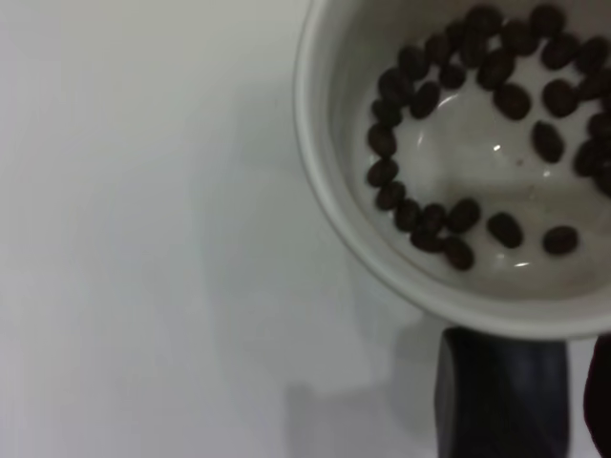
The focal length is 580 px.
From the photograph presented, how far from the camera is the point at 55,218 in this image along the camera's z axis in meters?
0.23

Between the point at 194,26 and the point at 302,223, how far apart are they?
3.36 inches

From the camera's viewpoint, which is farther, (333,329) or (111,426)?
(111,426)

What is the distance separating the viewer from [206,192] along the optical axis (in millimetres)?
218

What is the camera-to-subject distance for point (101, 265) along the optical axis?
229mm

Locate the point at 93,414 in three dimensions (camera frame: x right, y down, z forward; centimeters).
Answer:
(-8.4, 6.9, 22.7)

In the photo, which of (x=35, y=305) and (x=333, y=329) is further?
(x=35, y=305)

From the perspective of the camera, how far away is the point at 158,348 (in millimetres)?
220

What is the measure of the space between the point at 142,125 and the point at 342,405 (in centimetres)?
12.8

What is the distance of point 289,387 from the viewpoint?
8.13 inches

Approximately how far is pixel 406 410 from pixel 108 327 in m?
0.12

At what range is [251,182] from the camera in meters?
0.21

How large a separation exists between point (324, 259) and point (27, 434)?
140 millimetres

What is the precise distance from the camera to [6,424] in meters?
0.24

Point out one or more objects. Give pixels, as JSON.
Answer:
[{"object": "grey cup", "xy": [477, 162]}]

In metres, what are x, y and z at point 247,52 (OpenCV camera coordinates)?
(-0.023, -0.067, 0.215)

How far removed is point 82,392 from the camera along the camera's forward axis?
229 millimetres
